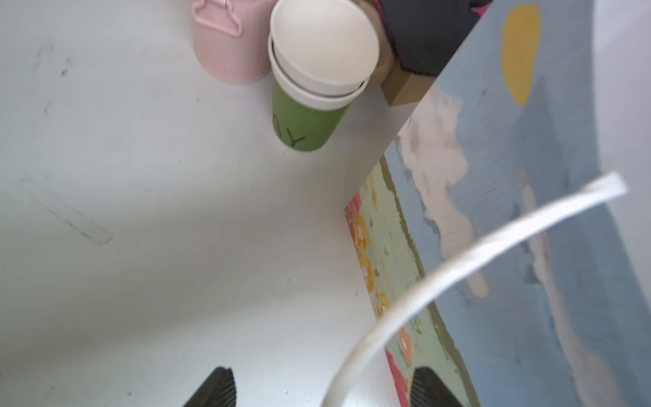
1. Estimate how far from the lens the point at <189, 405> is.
7.3 cm
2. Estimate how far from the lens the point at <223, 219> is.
29.5 cm
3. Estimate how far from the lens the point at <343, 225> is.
32.5 cm
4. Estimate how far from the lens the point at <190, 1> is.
28.4 cm
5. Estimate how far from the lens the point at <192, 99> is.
32.9 cm
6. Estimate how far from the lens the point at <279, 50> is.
22.1 cm
